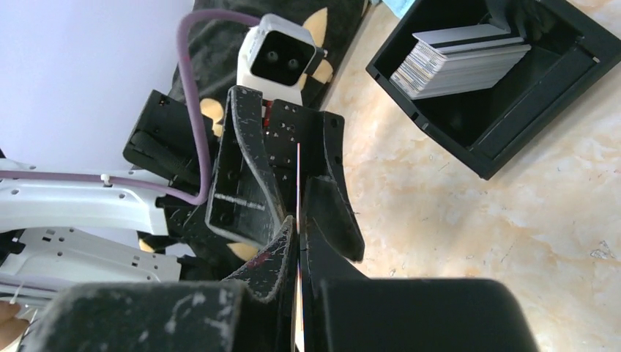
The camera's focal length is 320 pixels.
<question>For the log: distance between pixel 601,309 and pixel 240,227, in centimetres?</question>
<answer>About 23.1 centimetres apart.</answer>
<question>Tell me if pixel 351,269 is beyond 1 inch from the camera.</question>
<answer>yes</answer>
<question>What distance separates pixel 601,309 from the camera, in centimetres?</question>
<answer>19.2 centimetres.</answer>
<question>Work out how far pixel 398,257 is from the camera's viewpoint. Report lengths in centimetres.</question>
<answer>33.3 centimetres, roughly.</answer>
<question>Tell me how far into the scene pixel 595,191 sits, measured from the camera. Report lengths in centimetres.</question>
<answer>Somewhere near 21.3 centimetres.</answer>
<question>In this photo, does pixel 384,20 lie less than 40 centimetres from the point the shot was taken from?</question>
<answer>no</answer>
